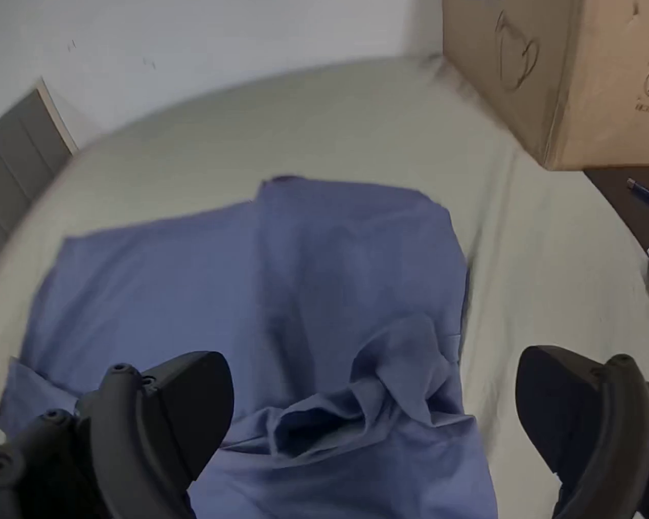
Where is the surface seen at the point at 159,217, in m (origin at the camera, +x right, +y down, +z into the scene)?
(-0.247, -0.053, 0.390)

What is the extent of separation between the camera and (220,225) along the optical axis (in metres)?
0.339

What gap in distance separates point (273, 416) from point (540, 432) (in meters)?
0.160

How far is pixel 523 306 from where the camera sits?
0.195 m

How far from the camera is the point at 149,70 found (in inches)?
28.87

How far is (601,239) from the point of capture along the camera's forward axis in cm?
20.4

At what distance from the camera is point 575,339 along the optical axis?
164 mm

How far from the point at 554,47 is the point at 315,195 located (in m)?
0.332

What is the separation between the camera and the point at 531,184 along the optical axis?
0.272 m

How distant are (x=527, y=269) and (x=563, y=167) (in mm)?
192

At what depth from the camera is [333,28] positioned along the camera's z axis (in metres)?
0.635

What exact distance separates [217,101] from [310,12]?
35.9cm

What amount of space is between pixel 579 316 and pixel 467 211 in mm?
152

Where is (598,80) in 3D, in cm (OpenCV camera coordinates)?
(29.4, -18.8, 17.3)

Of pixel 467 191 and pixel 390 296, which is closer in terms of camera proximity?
pixel 390 296

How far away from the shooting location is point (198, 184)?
1.371 feet

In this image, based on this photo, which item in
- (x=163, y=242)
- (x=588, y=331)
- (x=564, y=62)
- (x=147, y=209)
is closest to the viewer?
(x=588, y=331)

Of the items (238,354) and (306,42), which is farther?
(306,42)

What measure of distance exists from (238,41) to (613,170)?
94.9cm

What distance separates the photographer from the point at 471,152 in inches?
12.89

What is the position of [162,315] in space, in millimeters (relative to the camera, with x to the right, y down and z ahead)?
(-169, 62, 275)

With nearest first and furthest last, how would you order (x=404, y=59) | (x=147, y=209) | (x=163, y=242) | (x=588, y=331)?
(x=588, y=331)
(x=163, y=242)
(x=147, y=209)
(x=404, y=59)
